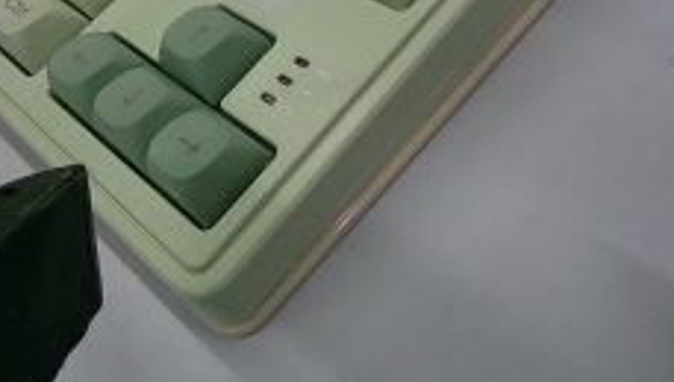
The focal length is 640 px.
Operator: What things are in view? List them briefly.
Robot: Green keyboard, dark gripper finger, pale surface
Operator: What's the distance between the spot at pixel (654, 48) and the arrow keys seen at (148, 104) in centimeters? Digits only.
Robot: 10.8
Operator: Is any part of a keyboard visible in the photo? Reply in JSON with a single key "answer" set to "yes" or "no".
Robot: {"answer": "yes"}
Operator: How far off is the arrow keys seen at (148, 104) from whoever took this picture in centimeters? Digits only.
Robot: 12.2
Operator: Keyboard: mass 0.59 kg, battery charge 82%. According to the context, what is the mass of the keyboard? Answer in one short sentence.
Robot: The keyboard's mass is 0.59 kg.
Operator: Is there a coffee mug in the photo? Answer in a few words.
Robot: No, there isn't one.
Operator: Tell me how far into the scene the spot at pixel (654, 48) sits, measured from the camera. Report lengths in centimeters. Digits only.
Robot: 13.7
